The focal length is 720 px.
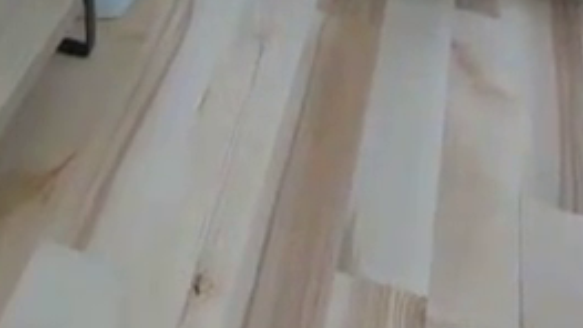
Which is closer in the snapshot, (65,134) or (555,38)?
(65,134)

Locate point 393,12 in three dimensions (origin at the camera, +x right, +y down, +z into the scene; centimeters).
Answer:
(6.3, -9.6, 48.1)

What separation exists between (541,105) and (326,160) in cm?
14.9

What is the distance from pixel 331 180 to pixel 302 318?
0.276ft

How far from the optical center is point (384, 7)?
48.3 cm

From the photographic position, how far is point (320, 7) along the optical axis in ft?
1.54

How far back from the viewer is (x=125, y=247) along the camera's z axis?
0.32 meters

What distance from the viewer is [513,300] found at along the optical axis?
13.51 inches

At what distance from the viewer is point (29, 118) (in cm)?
35.6

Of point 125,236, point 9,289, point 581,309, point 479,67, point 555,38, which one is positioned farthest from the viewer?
point 555,38

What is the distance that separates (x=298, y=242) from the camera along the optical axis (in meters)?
0.34

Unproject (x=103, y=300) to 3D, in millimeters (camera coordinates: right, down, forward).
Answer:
(-80, 58, 296)

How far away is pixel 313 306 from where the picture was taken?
1.038 feet

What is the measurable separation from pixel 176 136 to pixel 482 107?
0.596 feet

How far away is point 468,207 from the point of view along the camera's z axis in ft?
1.24

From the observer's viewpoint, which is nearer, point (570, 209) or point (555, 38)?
point (570, 209)

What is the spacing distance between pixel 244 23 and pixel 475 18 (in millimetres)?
156

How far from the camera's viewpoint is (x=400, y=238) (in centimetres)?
35.4

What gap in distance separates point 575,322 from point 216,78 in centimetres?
22.1

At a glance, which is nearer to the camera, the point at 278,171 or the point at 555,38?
the point at 278,171

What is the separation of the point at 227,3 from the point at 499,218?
20.7 centimetres

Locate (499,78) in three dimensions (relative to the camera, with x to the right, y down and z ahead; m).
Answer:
(0.124, -0.050, 0.456)

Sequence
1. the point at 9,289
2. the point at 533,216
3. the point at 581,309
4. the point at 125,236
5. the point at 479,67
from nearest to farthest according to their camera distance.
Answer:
the point at 9,289 → the point at 125,236 → the point at 581,309 → the point at 533,216 → the point at 479,67
